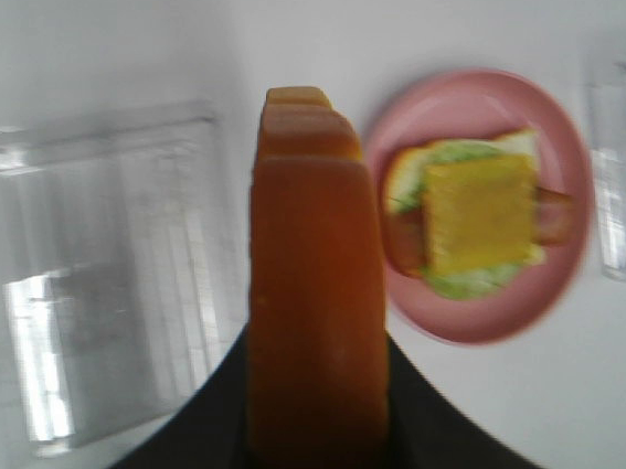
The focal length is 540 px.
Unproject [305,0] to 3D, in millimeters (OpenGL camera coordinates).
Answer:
(-5, 158, -363)

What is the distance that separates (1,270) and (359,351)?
307 millimetres

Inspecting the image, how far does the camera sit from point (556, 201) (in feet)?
1.300

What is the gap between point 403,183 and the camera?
0.370 m

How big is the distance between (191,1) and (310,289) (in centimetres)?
32.5

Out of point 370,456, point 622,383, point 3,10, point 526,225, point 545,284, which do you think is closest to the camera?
point 370,456

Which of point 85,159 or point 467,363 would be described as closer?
point 85,159

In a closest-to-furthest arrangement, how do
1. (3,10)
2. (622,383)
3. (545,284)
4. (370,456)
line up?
(370,456) → (3,10) → (545,284) → (622,383)

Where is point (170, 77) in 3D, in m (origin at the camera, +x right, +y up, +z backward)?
(-0.090, 0.099, -0.343)

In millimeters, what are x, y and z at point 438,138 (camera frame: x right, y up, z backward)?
(89, 68, -386)

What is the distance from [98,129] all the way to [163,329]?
130mm

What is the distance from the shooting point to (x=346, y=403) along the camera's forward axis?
0.071 meters

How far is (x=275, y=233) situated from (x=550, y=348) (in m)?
0.408

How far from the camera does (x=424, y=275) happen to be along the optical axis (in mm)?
372

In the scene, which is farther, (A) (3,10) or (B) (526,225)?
(B) (526,225)

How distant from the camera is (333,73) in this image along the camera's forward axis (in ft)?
1.213

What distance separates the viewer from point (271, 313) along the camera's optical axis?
0.072 metres

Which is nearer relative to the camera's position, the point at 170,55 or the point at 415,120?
the point at 170,55

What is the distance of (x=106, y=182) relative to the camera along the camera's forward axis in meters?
0.333

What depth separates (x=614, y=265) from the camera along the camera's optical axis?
0.440m

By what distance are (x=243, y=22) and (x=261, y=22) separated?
0.012 m

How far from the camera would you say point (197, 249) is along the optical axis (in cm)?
34.8

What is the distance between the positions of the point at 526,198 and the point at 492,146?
0.043m
